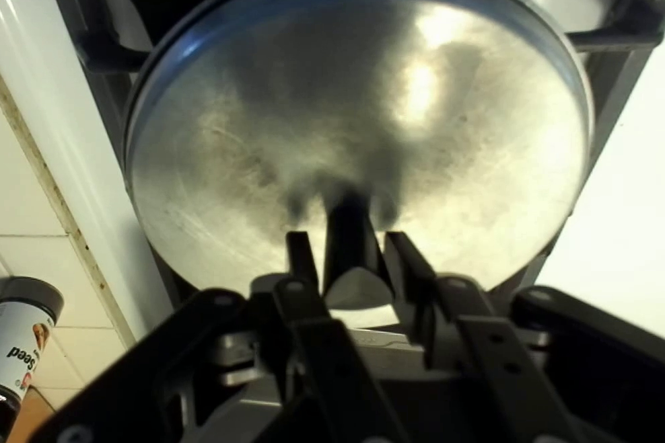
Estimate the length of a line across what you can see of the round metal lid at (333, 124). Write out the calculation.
True size: about 13.9 cm
Edges: (126, 128), (593, 120)
Size in pixels = sqrt((593 - 126)^2 + (128 - 120)^2) = 467 px
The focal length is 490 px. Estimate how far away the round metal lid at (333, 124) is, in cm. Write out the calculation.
Depth = focal length * true size / size in pixels = 490 * 13.9 / 467 = 14.6 cm
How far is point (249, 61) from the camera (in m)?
0.132
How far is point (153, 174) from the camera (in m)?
0.166
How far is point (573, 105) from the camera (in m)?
0.135
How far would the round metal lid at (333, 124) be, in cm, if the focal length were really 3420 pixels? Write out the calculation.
Depth = focal length * true size / size in pixels = 3420 * 13.9 / 467 = 101.8 cm
